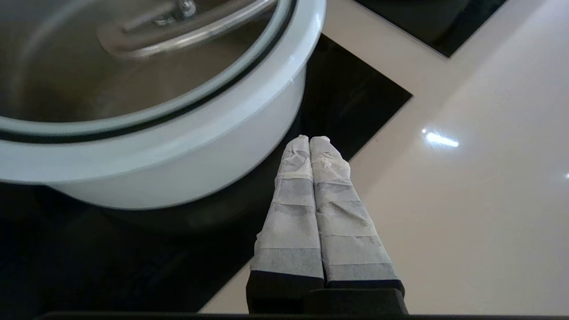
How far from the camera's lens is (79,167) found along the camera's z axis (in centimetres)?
16.6

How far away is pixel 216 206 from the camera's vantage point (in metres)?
0.281

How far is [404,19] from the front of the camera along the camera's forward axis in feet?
1.358

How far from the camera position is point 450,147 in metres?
0.324

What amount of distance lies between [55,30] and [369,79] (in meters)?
0.377

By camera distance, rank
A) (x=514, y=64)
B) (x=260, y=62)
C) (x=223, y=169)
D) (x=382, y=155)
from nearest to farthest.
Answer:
(x=260, y=62) < (x=223, y=169) < (x=382, y=155) < (x=514, y=64)

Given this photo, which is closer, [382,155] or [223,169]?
[223,169]

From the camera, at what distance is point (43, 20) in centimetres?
32.3

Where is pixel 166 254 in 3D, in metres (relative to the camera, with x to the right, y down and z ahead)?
(-0.108, 0.083, 0.261)

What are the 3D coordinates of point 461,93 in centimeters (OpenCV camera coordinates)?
(22.5, -9.1, 36.4)

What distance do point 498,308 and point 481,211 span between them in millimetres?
88

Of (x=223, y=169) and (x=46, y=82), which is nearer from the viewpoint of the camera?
(x=223, y=169)

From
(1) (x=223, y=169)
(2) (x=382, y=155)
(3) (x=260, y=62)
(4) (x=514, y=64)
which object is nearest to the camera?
(3) (x=260, y=62)

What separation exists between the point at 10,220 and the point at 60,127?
174 mm

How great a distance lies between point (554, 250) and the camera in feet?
0.898

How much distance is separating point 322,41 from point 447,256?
11.70 inches

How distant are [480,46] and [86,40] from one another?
52.1 centimetres

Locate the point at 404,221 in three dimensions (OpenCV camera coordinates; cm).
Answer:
(11.7, 5.6, 28.0)

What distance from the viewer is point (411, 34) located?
403 millimetres

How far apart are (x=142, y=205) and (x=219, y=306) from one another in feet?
0.369

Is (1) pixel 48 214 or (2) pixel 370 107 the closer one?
(1) pixel 48 214

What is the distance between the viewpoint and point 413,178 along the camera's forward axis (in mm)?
303

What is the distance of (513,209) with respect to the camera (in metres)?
0.292
